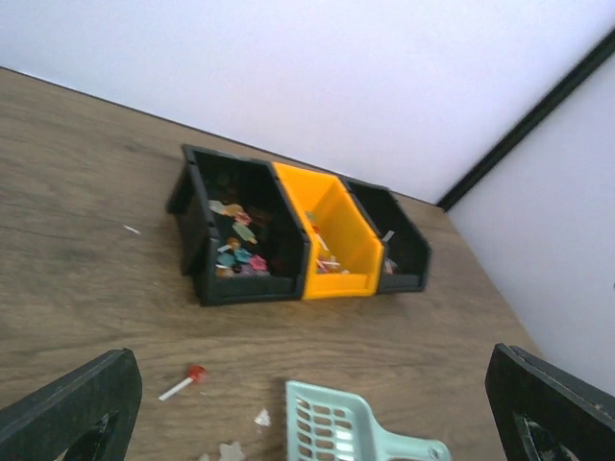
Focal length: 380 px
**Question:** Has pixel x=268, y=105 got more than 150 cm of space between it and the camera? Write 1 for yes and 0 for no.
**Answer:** 0

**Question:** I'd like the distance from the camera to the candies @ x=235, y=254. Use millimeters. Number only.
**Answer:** 451

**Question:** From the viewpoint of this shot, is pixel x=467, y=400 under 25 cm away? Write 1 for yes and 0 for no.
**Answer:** 0

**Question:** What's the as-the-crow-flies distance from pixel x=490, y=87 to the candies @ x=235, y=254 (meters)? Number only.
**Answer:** 0.638

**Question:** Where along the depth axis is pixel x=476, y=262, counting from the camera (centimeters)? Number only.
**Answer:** 84.4

